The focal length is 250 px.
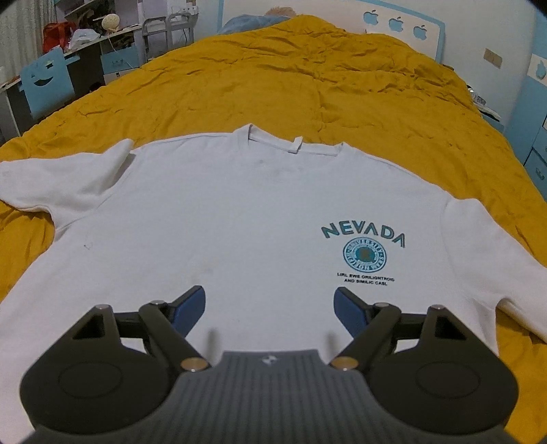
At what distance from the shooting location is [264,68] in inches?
32.34

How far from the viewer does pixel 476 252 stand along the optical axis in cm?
24.0

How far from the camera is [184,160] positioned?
358 mm

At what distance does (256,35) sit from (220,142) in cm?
102.6

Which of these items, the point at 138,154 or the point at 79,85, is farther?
the point at 79,85

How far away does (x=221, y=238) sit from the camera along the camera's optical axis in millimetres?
261

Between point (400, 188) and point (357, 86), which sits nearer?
point (400, 188)

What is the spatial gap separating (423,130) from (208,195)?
49.0 centimetres

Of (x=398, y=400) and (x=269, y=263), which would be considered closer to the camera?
(x=398, y=400)

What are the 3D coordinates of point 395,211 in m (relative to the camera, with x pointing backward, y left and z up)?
(-0.295, -0.157, 0.025)

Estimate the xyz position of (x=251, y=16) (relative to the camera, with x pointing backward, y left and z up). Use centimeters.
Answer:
(-108.2, 11.3, 124.2)

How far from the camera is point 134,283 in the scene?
212 mm

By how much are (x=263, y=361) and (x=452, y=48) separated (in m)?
2.03

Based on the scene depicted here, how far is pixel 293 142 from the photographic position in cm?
39.7

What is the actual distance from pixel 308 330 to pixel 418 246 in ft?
0.54

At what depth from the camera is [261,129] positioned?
1.349 feet

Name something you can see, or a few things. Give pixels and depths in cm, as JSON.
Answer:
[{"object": "white sweatshirt", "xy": [239, 219], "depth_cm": 28.3}, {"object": "bed", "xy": [308, 75], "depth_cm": 75.1}]

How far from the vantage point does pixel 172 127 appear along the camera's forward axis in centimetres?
44.1
